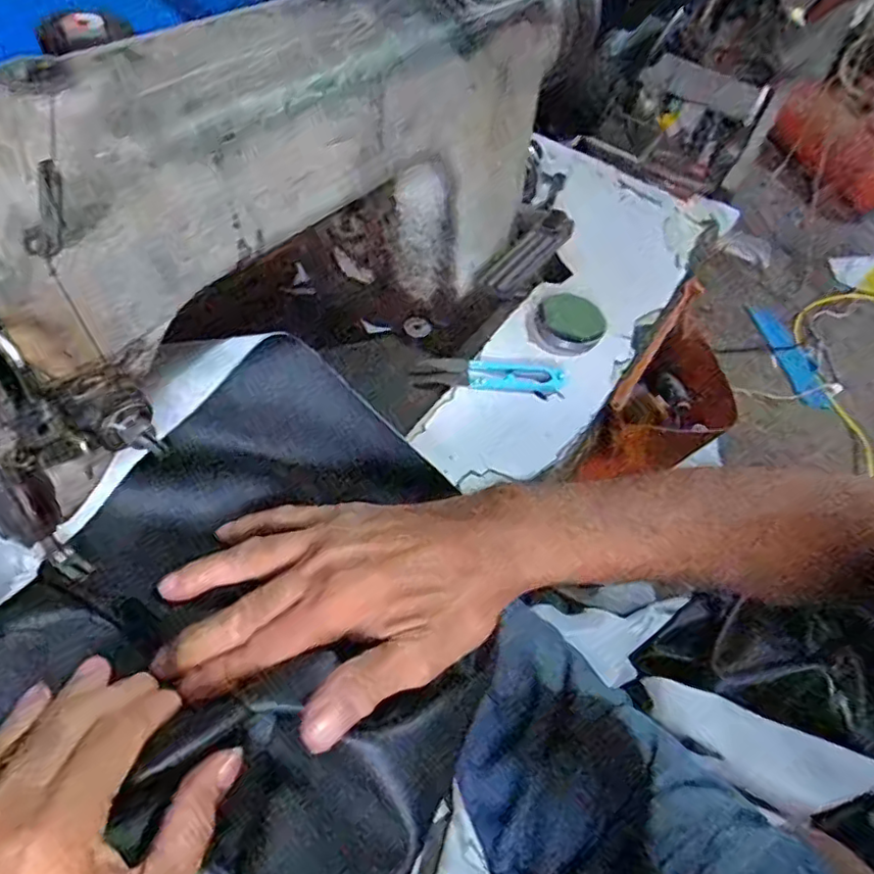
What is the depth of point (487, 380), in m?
0.46
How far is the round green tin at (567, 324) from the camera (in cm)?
49.4
